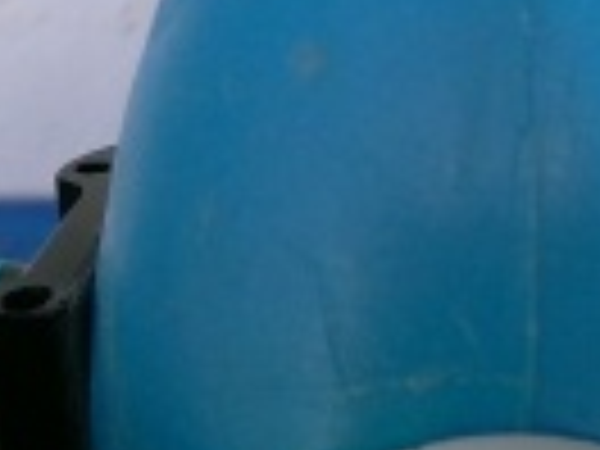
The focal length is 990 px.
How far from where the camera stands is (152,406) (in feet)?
0.255

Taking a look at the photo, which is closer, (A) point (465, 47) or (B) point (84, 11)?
(A) point (465, 47)

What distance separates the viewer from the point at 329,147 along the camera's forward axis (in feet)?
0.246

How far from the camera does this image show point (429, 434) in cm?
7.0

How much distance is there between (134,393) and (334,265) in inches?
0.76

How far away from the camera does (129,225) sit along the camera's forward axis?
0.082 m

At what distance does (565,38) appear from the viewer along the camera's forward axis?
7.5 cm

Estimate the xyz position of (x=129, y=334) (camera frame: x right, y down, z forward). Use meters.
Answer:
(-0.013, 0.009, 0.080)

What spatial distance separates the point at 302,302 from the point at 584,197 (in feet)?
0.073

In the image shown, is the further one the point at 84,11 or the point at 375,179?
the point at 84,11

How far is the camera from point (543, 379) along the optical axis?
70 mm

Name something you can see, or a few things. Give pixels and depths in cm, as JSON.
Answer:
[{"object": "bottle", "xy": [475, 170], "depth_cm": 7.3}]

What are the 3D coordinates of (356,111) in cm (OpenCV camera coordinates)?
(0.4, -0.9, 7.5)

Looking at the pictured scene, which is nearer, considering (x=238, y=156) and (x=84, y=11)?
(x=238, y=156)

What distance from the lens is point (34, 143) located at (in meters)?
0.377

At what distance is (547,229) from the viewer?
0.072 m
